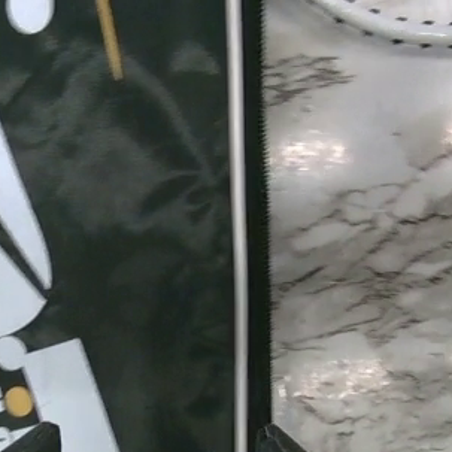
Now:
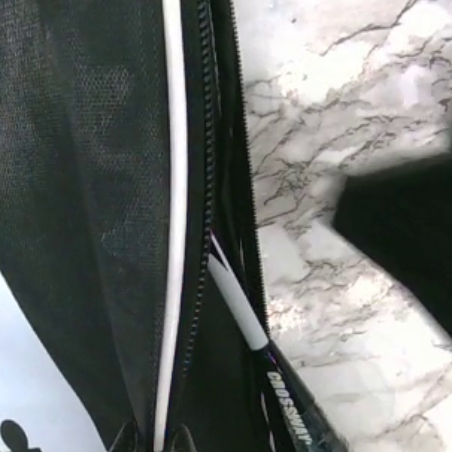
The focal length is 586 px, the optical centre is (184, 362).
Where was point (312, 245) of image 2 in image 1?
[394, 355]
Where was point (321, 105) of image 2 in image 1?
[418, 217]
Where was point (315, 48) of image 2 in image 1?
[416, 162]
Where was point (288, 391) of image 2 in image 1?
out of view
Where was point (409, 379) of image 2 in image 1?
out of view
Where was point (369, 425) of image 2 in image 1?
out of view
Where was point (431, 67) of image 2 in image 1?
out of view
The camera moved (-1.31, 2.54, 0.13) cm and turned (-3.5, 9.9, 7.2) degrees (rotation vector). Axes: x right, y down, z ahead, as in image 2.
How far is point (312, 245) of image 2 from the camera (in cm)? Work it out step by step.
Same point in image 1: (394, 355)
Lens distortion: small
With the camera's turn undone = (394, 355) rotated by (3.5, -9.9, -7.2) degrees = (282, 301)
Shift in y = 301 − 245 = 56 px
Pixels from centre = 301 − 362 = -61 px
Depth = (focal length × move down − pixels from centre × move ahead) / shift = (586 × 2.54 − (-61) × 0.13) / 56 = (1488.44 − (-7.93)) / 56 = 1496.37 / 56 = 26.7 cm
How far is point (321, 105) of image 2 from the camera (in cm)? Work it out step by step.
Same point in image 1: (418, 217)
Lens distortion: small
With the camera's turn undone = (418, 217) rotated by (3.5, -9.9, -7.2) degrees = (289, 165)
Shift in y = 165 − 105 = 60 px
Pixels from centre = 165 − 362 = -197 px
Depth = (focal length × move down − pixels from centre × move ahead) / shift = (586 × 2.54 − (-197) × 0.13) / 60 = (1488.44 − (-25.61)) / 60 = 1514.05 / 60 = 25.2 cm
